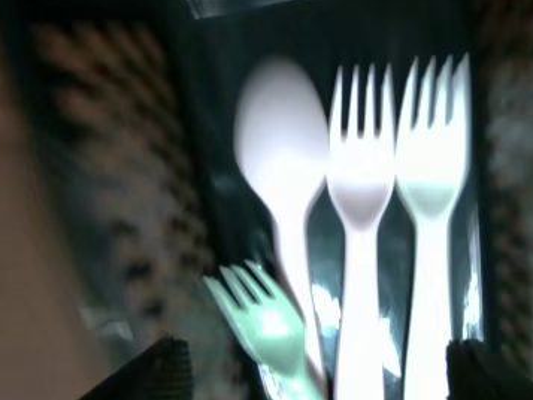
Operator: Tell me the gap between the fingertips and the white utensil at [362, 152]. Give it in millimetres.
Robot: 110 mm.
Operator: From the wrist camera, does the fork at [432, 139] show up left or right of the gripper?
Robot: Right.
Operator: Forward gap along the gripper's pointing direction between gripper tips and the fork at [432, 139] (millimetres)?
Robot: 108 mm.
